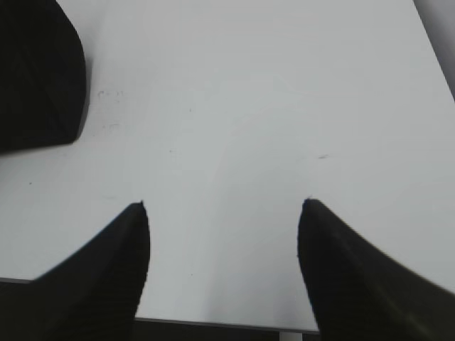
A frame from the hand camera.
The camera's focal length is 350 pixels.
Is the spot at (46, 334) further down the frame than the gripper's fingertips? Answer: yes
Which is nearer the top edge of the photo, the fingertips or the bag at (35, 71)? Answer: the bag at (35, 71)
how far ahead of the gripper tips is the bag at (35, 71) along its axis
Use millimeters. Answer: approximately 238 millimeters
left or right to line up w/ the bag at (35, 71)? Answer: left
